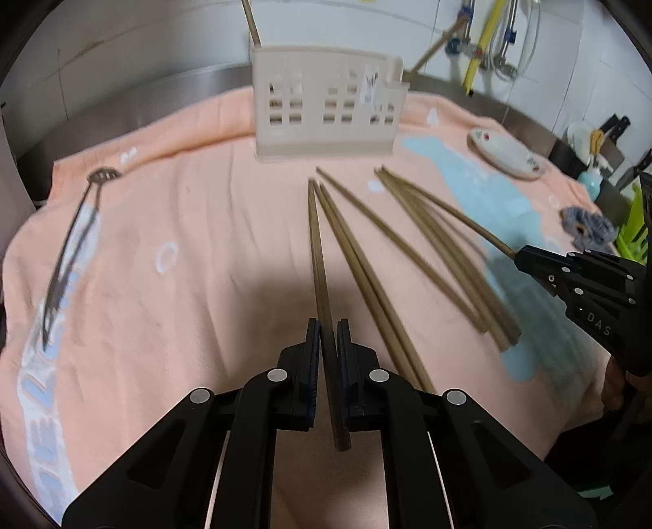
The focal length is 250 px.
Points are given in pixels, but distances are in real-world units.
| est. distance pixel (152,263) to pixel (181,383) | 10.4 centimeters |
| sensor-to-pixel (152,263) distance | 16.8 centimeters |
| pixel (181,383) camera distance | 11.7 centimeters |
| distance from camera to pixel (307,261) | 18.7 centimeters |
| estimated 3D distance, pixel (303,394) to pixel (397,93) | 32.3 centimeters |
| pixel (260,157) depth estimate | 27.9 centimeters |
